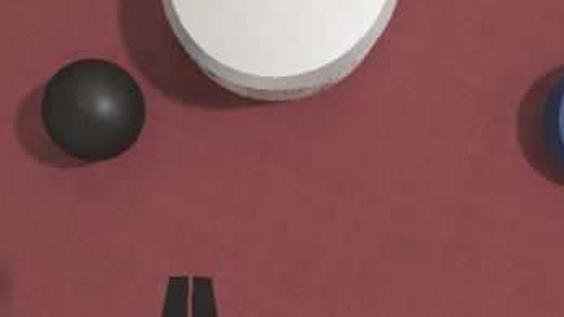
I need the distance between the fingertips and the ball. Reply in plain English. -> Around 4.3 inches, I'd say.
I need the distance between the fingertips and the spot at <138, 52>. Reply in plain English. -> Around 5.9 inches, I'd say.
